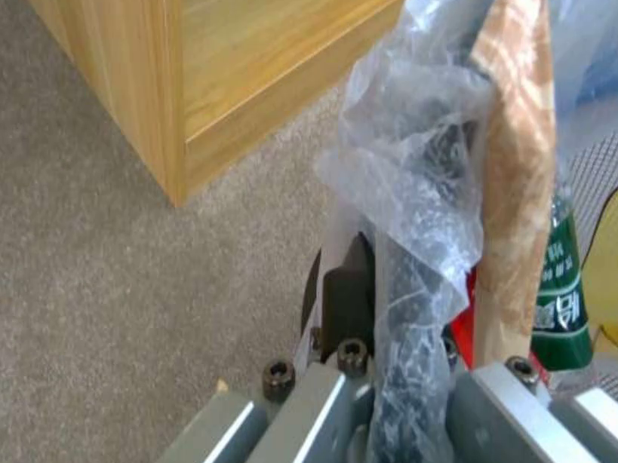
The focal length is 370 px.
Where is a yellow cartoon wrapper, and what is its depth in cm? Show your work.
Location: (512, 47)
Edge pixels: (484, 178), (554, 177)
Apparent span = sqrt((554 - 484)^2 + (178 - 177)^2) = 70 px
Real span: about 1.8 cm
Distance = focal length * real span / apparent span = 370 * 1.8 / 70 = 9.5 cm
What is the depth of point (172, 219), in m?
0.47
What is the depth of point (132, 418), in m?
0.38
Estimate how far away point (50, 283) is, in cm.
39.7
